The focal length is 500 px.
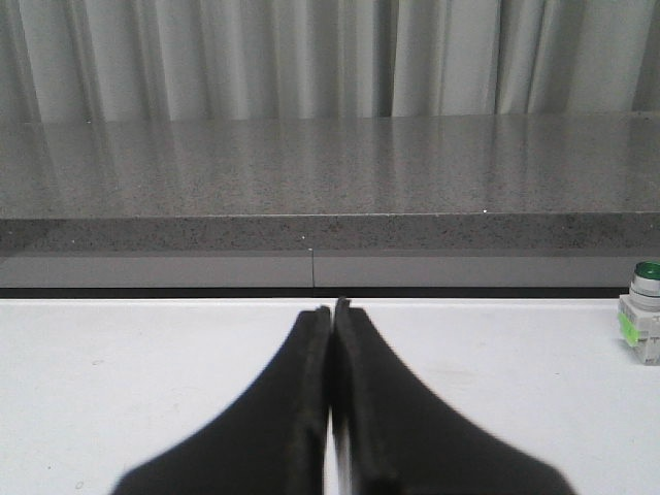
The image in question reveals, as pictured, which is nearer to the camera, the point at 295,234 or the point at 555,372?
the point at 555,372

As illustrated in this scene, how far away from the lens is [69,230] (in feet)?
1.779

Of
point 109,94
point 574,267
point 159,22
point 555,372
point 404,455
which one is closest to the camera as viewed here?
point 404,455

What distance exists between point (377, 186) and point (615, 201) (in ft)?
0.816

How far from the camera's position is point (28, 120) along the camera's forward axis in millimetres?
1182

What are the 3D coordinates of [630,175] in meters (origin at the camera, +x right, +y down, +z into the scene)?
(0.350, -0.057, 0.596)

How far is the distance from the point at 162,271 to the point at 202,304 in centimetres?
6.0

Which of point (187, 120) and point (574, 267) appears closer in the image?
point (574, 267)

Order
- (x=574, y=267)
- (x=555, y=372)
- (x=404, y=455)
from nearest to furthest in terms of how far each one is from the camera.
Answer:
(x=404, y=455)
(x=555, y=372)
(x=574, y=267)

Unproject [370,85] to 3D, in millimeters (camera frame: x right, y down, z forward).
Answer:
(84, -294, 1068)

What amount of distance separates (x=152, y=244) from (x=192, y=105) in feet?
2.226

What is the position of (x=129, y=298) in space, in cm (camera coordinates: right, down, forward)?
(-22.9, 8.4, 57.9)

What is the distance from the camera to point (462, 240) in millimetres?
514

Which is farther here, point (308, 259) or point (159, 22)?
point (159, 22)

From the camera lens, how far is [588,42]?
41.82 inches

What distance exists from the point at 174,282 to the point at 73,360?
134 mm

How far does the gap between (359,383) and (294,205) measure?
0.472m

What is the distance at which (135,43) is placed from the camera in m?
1.129

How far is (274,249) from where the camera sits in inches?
21.11

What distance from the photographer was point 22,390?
0.430 m

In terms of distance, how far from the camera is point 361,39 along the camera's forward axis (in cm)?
104.1

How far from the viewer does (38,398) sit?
0.419 m

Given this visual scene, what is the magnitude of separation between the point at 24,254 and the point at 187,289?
178 mm
